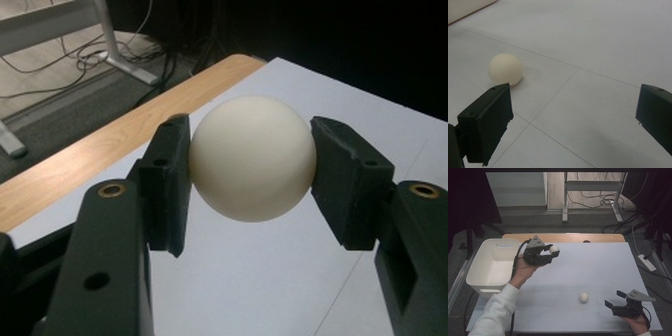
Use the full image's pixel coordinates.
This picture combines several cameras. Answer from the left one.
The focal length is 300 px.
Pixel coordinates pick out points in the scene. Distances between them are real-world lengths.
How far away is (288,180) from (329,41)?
131.3cm

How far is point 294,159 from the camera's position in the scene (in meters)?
0.101

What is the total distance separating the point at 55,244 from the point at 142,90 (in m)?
1.837

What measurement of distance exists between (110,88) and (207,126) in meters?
1.877

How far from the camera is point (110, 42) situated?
1.878 meters

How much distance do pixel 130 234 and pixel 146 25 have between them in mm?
2073

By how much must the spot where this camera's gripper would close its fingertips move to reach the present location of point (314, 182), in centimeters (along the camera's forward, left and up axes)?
(0.3, -2.6, -1.0)

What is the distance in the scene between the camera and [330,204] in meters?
0.096

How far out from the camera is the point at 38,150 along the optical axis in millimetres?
1427

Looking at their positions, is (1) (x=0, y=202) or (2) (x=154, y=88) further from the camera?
(2) (x=154, y=88)

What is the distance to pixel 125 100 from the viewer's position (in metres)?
1.718

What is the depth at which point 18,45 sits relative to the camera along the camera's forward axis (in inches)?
59.62

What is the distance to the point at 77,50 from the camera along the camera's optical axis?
83.85 inches

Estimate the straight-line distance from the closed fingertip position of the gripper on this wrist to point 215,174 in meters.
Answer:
0.013

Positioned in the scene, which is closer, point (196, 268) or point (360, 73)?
point (196, 268)

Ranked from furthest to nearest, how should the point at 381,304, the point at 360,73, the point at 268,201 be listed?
the point at 360,73
the point at 381,304
the point at 268,201

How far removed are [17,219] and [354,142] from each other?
1.321 ft

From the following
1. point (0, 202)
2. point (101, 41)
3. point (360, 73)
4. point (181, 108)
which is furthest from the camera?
point (101, 41)

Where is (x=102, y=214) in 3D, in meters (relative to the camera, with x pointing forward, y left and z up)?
(0.069, 0.027, -0.011)

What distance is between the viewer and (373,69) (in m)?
1.077

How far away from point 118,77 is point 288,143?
199.4 centimetres

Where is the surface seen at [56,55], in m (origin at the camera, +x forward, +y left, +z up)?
(2.095, 1.147, 0.774)

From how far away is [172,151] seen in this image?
90 mm

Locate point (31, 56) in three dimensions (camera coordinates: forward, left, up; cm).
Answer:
(207.7, 130.7, 75.7)

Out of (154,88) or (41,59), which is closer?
(154,88)

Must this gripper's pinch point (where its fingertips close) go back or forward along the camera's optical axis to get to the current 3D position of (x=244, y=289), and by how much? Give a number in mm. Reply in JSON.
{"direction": "forward", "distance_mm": 176}

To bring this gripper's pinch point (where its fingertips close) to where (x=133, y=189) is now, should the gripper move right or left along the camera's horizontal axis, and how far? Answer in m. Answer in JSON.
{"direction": "left", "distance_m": 0.030}
